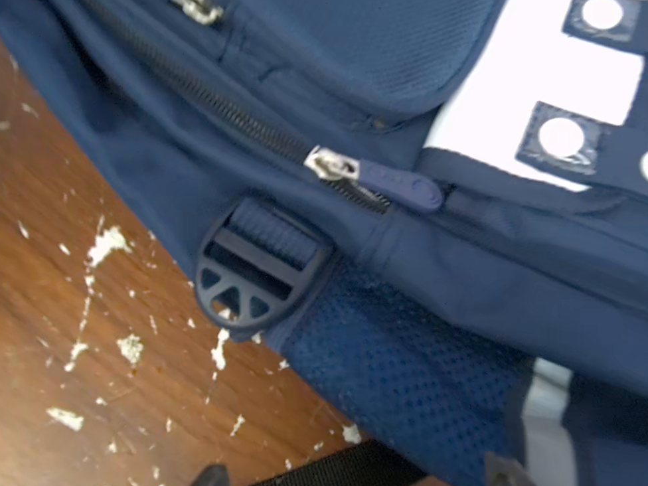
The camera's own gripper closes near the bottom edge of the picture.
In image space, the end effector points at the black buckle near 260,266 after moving up.
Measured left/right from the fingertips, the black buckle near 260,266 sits 1 inch left.
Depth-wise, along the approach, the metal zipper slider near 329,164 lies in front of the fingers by 3 inches.
